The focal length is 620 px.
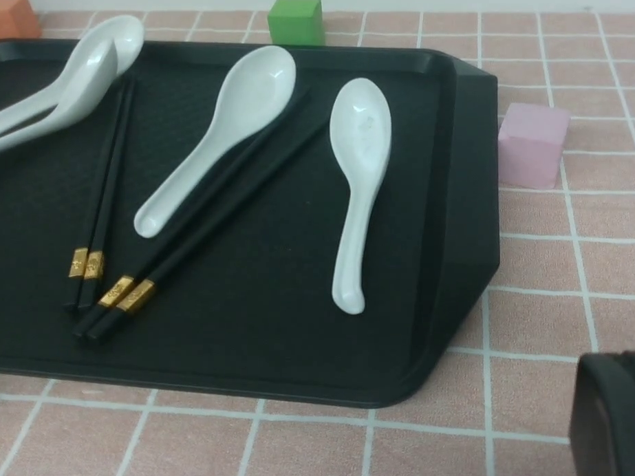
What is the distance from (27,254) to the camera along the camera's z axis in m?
0.367

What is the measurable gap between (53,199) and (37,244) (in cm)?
4.0

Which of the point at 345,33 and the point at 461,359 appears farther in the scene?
the point at 345,33

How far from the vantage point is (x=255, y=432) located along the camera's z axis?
272 mm

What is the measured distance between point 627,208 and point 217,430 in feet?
0.815

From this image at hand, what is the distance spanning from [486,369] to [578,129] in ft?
0.660

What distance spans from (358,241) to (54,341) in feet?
0.519

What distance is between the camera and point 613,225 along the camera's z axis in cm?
33.2

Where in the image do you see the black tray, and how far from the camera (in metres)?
[467,199], 0.311 metres

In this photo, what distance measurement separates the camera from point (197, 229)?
36.6 cm

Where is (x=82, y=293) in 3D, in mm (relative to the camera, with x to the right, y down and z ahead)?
(-122, 29, 338)

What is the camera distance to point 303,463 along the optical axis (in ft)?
0.846

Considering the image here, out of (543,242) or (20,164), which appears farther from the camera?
(20,164)

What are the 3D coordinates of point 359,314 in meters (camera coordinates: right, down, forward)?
(0.021, 0.038, 0.307)

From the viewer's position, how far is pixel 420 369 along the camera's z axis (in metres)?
0.267

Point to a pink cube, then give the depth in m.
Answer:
[531, 155], 0.347 m

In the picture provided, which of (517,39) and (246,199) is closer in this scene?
(246,199)

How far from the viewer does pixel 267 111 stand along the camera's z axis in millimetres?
424

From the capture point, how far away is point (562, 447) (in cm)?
24.7
